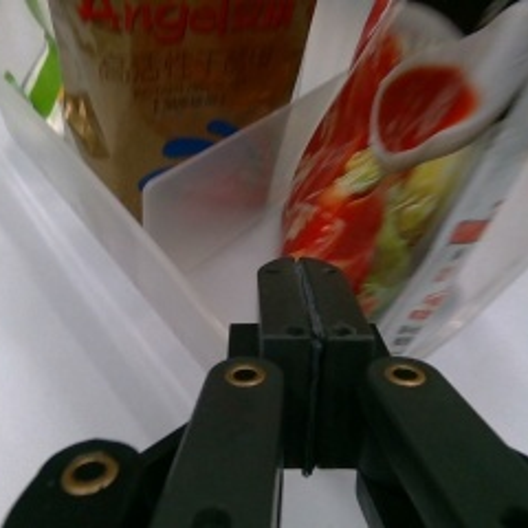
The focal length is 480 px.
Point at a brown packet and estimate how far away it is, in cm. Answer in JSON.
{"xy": [181, 67], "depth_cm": 14.3}
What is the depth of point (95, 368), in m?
0.174
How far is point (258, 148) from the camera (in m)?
0.183
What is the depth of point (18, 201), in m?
0.217
